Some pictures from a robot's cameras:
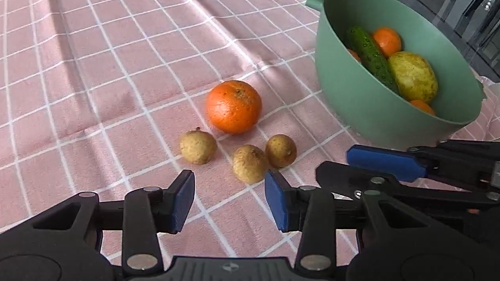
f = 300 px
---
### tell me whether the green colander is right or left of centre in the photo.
right

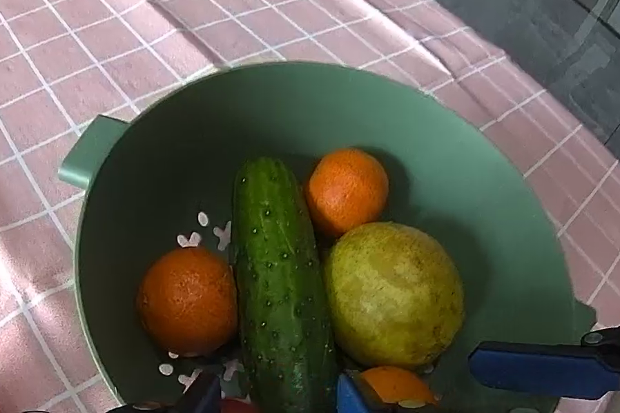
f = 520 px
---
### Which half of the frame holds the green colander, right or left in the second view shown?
left

